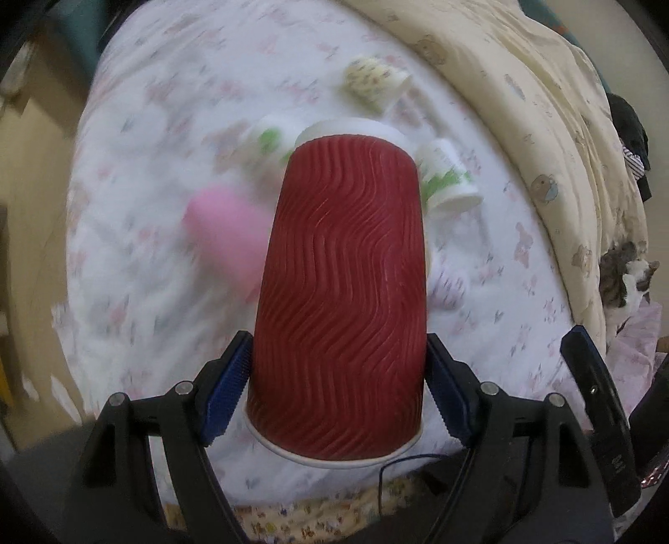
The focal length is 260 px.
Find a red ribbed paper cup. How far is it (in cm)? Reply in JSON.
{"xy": [335, 391], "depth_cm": 7.3}
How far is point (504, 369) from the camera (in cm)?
29.9
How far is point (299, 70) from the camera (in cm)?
26.3
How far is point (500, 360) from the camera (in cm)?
30.0
